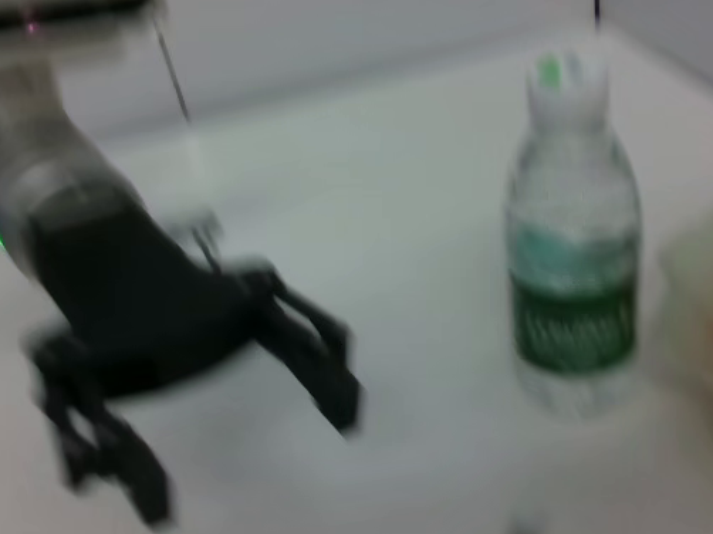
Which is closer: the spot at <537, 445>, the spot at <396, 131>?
spot at <537, 445>

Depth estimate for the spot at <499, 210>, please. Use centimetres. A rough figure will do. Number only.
60

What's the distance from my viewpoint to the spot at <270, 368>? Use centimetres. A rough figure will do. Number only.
50

